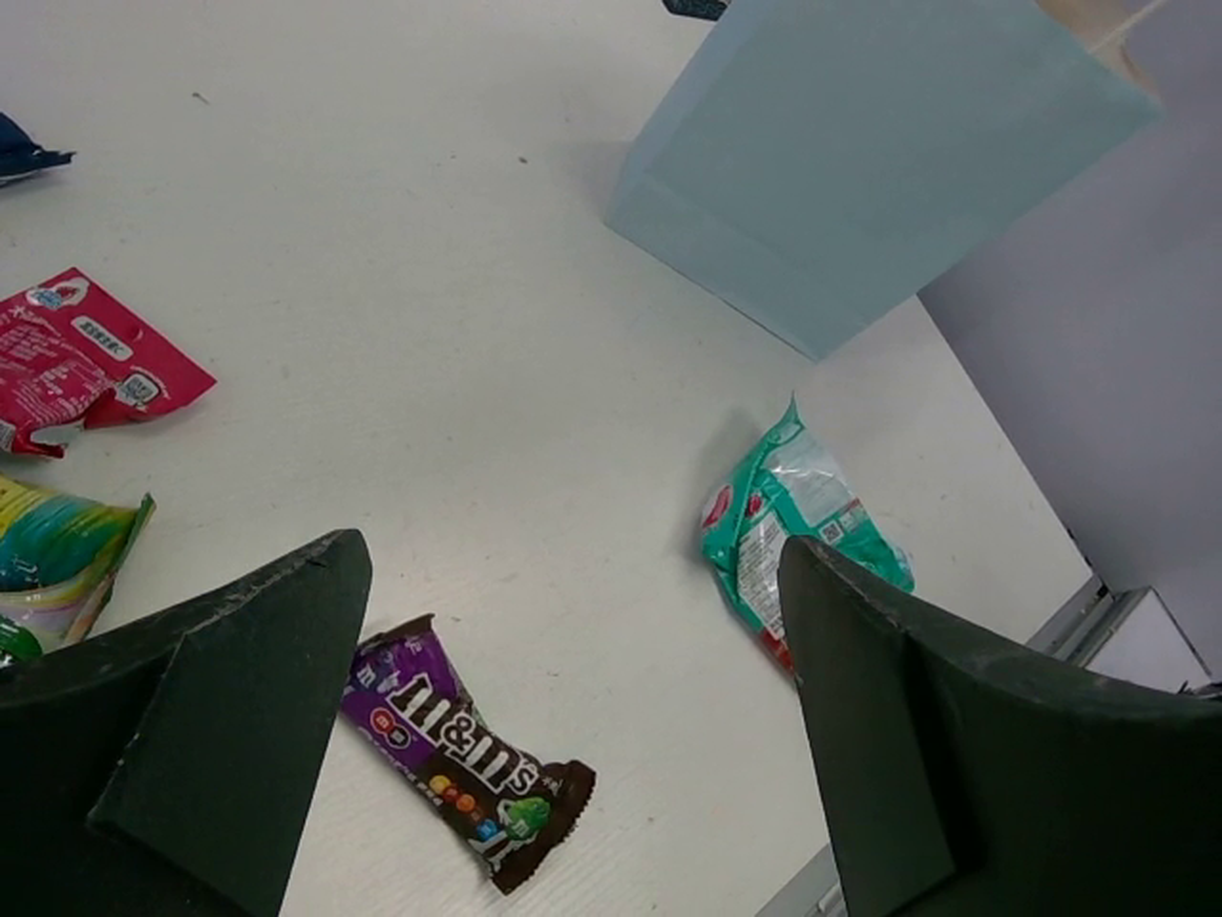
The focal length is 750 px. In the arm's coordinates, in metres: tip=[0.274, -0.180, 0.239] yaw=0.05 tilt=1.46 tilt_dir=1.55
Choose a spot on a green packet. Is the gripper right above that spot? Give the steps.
Green packet: pixel (58, 554)
Where the gripper would land: (322, 745)
Gap right in the image ~ -0.111 m
Gap up in the image ~ 0.049 m
Image right, in the arm's axes = (cos(yaw), sin(yaw)) = (cos(0.05), sin(0.05)) = (0.999, 0.050)
Image up, in the arm's axes = (-sin(yaw), cos(yaw)) = (-0.050, 0.999)
Move = gap right * image right + gap up * image up = -0.111 * (0.999, 0.050) + 0.049 * (-0.050, 0.999) = (-0.113, 0.043) m
Goal = tip + move = (0.274, -0.180) + (-0.113, 0.043) = (0.161, -0.137) m
Distance to move = sqrt((-0.113)**2 + 0.043**2) = 0.121 m
Lined up (within 0.02 m)? 0.121 >= 0.02, so no
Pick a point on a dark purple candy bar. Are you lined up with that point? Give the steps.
Dark purple candy bar: pixel (468, 751)
Where the gripper would land: (322, 745)
Gap right in the image ~ 0.054 m
Gap up in the image ~ -0.003 m
Image right, in the arm's axes = (cos(yaw), sin(yaw)) = (cos(0.05), sin(0.05)) = (0.999, 0.050)
Image up, in the arm's axes = (-sin(yaw), cos(yaw)) = (-0.050, 0.999)
Move = gap right * image right + gap up * image up = 0.054 * (0.999, 0.050) + (-0.003) * (-0.050, 0.999) = (0.054, 0.000) m
Goal = tip + move = (0.274, -0.180) + (0.054, 0.000) = (0.328, -0.180) m
Distance to move = sqrt(0.054**2 + 0.000**2) = 0.054 m
Lined up (within 0.02 m)? 0.054 >= 0.02, so no
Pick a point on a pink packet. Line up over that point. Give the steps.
Pink packet: pixel (86, 365)
Where the gripper would land: (322, 745)
Gap right in the image ~ -0.128 m
Gap up in the image ~ 0.135 m
Image right, in the arm's axes = (cos(yaw), sin(yaw)) = (cos(0.05), sin(0.05)) = (0.999, 0.050)
Image up, in the arm's axes = (-sin(yaw), cos(yaw)) = (-0.050, 0.999)
Move = gap right * image right + gap up * image up = -0.128 * (0.999, 0.050) + 0.135 * (-0.050, 0.999) = (-0.135, 0.128) m
Goal = tip + move = (0.274, -0.180) + (-0.135, 0.128) = (0.139, -0.052) m
Distance to move = sqrt((-0.135)**2 + 0.128**2) = 0.186 m
Lined up already (within 0.02 m)? 0.186 >= 0.02, so no
